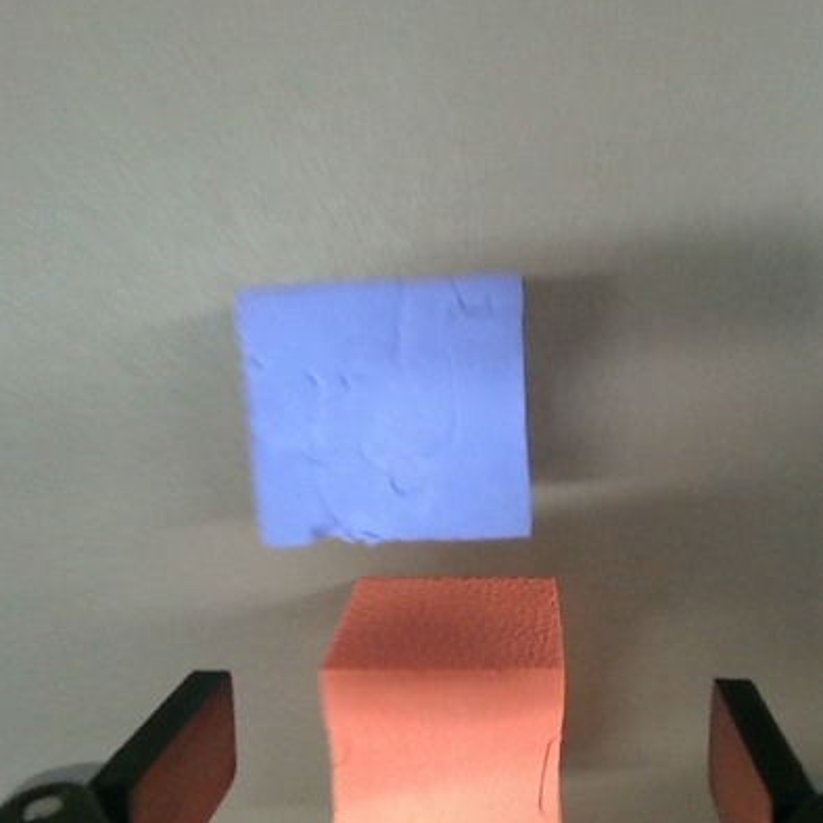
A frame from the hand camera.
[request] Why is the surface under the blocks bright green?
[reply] The surface isn't bright green; it's a dull greyish beige.
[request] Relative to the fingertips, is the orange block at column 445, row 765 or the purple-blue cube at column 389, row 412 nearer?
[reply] The orange block
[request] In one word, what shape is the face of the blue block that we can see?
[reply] Square
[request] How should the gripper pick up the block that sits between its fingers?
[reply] Squeeze it gently by its sides.
